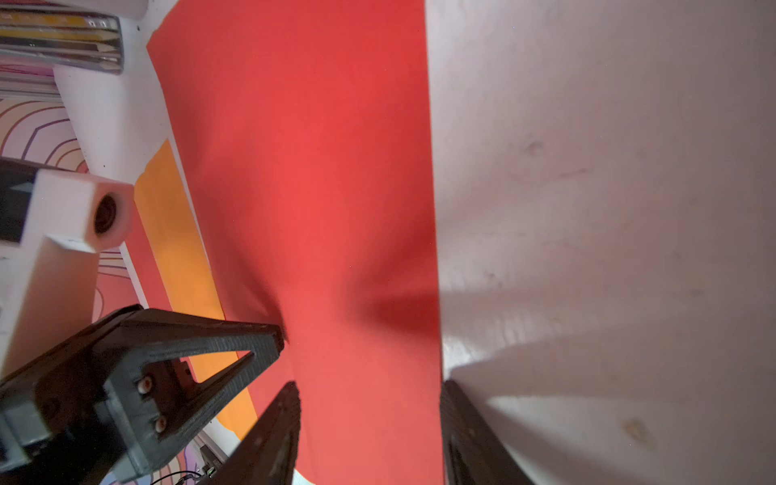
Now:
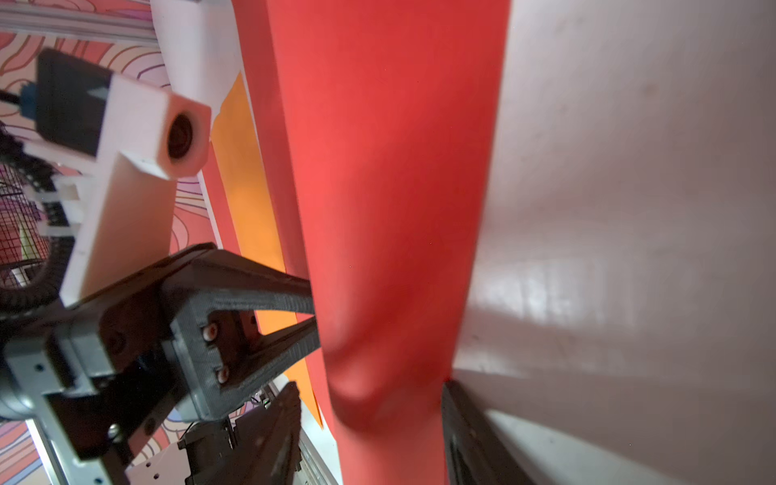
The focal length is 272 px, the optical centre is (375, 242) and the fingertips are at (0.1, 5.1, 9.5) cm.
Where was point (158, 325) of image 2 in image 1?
[90, 387]
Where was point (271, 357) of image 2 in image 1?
[209, 398]
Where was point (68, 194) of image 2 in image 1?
out of view
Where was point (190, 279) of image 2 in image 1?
[122, 339]
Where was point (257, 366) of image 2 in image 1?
[194, 410]
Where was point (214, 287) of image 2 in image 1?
[147, 342]
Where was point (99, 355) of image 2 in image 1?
[34, 421]
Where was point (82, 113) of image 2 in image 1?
[5, 206]
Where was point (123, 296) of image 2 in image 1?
[54, 364]
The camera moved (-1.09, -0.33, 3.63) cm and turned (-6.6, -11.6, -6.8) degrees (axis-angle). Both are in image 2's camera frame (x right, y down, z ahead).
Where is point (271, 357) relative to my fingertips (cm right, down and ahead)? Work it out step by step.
In image 1: (209, 398)
Lens distortion: small, but non-square pixels can throw off triangulation
Estimated depth ≈ 13.9 cm
Right of the camera ≈ -5.3 cm
Down from the camera ≈ 5.5 cm
Offset = (right, down, depth) - fingertips = (-5.3, 5.5, 13.9) - (0.1, 5.1, 9.5) = (-5.4, 0.4, 4.4) cm
Would the fingertips close on that exact spot? no
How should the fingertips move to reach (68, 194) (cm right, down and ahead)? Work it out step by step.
In image 1: out of view, so can't triangulate
Estimated depth ≈ 11.1 cm
Right of the camera ≈ -12.5 cm
Down from the camera ≈ -1.8 cm
Offset = (right, down, depth) - fingertips = (-12.5, -1.8, 11.1) - (0.1, 5.1, 9.5) = (-12.6, -6.9, 1.6) cm
Would the fingertips close on that exact spot? no
